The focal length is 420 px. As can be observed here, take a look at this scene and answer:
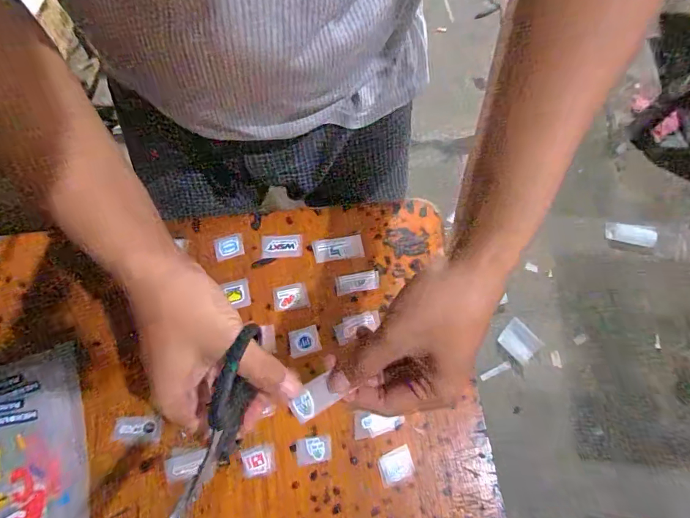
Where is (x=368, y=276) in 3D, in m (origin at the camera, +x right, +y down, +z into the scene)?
(0.027, 0.020, 0.477)

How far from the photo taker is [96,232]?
26.3 centimetres

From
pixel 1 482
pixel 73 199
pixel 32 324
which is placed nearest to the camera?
pixel 73 199

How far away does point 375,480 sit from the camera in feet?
1.343

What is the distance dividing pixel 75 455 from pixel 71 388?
0.064m

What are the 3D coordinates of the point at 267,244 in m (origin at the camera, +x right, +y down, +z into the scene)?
(-0.091, -0.017, 0.492)

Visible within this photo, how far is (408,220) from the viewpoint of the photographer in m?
0.502

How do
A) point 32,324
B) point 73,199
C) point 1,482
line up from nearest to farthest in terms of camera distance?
point 73,199, point 1,482, point 32,324

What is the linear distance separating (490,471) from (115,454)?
0.363 m

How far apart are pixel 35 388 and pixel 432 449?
1.326 feet

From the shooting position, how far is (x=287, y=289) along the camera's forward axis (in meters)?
0.471

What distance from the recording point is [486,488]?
1.320 ft

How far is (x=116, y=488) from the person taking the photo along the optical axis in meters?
0.399

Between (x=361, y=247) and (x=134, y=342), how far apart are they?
0.267 metres

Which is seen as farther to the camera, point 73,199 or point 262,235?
point 262,235

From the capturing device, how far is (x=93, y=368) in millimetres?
431

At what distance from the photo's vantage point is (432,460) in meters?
0.415

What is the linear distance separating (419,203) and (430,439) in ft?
0.863

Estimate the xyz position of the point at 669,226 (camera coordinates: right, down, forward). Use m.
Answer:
(1.112, -0.112, 1.443)

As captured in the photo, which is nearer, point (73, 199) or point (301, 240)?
point (73, 199)

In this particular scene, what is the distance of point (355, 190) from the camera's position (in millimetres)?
509

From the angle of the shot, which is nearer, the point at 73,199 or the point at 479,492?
the point at 73,199

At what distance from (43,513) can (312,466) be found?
0.811 ft
